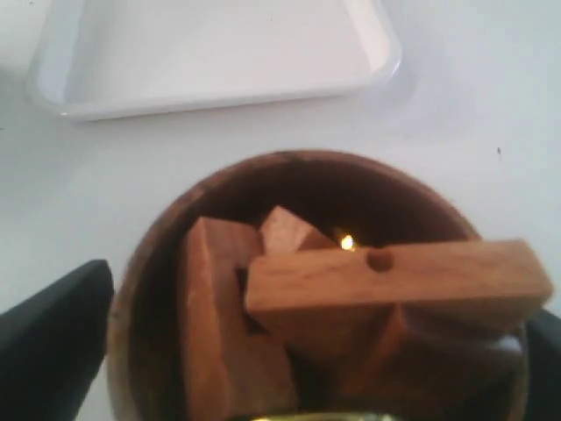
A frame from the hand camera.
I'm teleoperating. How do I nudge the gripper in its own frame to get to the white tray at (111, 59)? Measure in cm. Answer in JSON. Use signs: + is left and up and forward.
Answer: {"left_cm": 8.7, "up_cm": 5.9, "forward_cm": 13.7}
